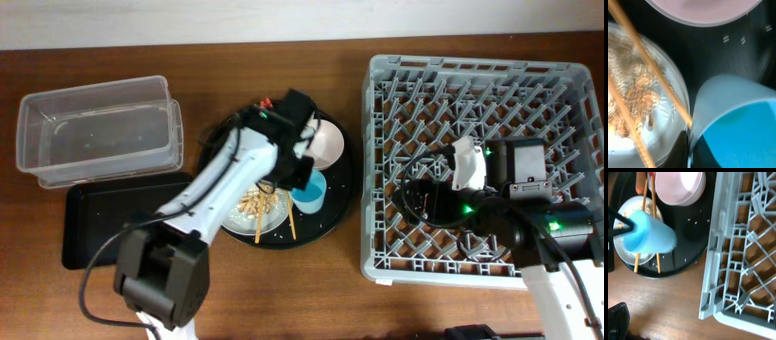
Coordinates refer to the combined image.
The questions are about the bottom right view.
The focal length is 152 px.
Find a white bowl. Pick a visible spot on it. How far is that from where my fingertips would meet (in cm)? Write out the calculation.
Where the fingertips would meet: pixel (699, 310), depth ≈ 9.5 cm
White bowl: pixel (680, 185), depth ≈ 37.1 cm
Ahead = object depth - fingertip depth = 37.1 - 9.5 = 27.6 cm
Right of the fingertips ≈ -4.7 cm
Down from the fingertips ≈ -20.6 cm
Distance = √(ahead² + right² + down²) = √(27.6² + (-4.7)² + (-20.6)²) = 34.8 cm
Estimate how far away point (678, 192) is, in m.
0.372
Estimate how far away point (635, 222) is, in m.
0.279
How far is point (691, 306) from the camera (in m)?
0.355
